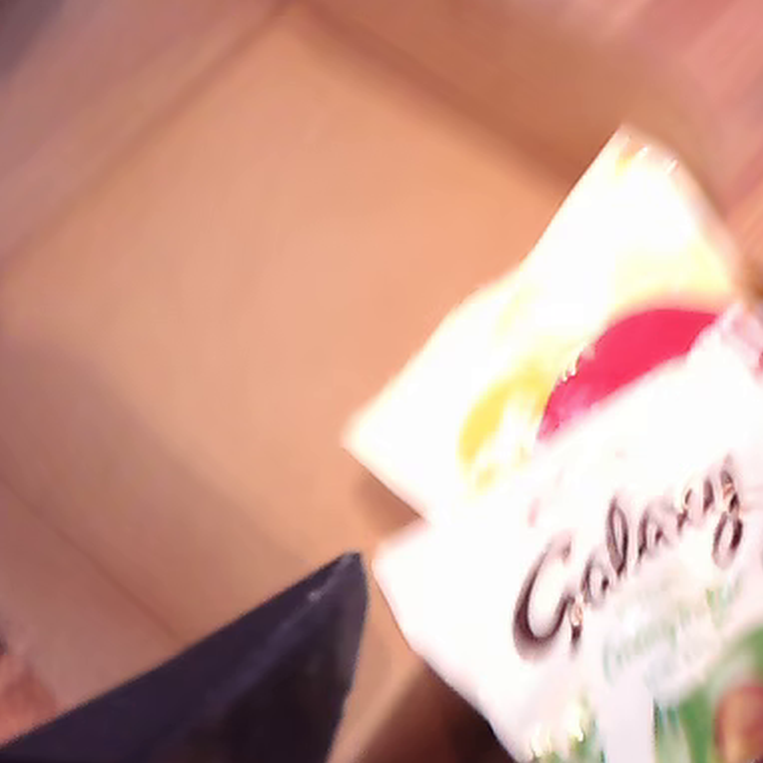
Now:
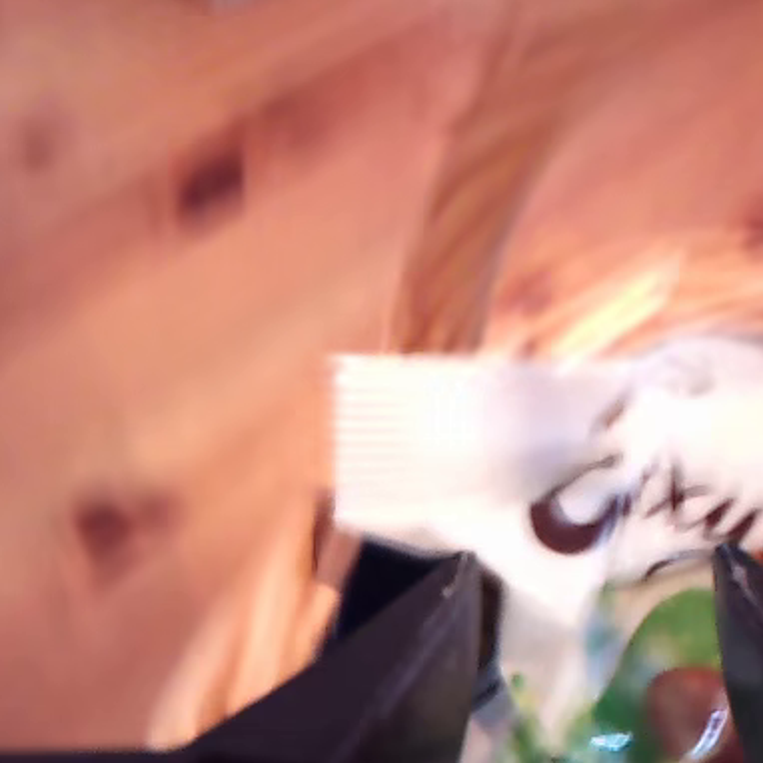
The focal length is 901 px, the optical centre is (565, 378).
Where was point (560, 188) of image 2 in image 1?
out of view
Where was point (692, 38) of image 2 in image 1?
out of view
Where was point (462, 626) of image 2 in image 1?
on the gripper
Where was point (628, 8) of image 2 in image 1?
out of view
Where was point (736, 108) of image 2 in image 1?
out of view
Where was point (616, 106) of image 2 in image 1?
out of view
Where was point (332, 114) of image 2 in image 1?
out of view
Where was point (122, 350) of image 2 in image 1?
out of view
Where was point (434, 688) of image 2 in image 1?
on the gripper
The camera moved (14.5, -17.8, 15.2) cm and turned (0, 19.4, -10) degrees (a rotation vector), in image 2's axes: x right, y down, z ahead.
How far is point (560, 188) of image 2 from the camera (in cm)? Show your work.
In image 1: out of view, so can't triangulate
Depth: about 39.4 cm
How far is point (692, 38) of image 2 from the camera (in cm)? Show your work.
In image 1: out of view, so can't triangulate
Depth: about 46.3 cm
